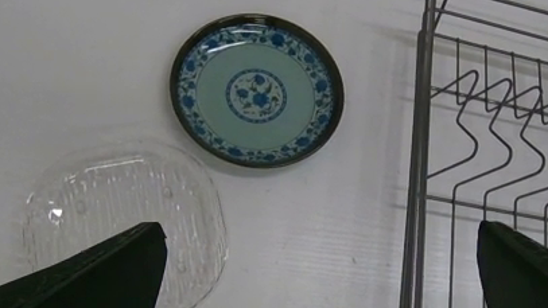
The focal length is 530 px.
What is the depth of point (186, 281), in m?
0.405
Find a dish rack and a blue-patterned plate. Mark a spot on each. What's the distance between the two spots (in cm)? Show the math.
Dish rack: pixel (532, 135), depth ≈ 52.8 cm
Blue-patterned plate: pixel (255, 84), depth ≈ 47.2 cm
Offset across the image ≈ 27.3 cm
Depth offset = 52.8 - 47.2 = 5.6 cm
Straight-line distance = sqrt(offset across the image^2 + depth offset^2) = sqrt(27.3^2 + 5.6^2) = 27.9 cm
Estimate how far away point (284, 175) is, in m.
0.452
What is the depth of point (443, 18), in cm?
55.1
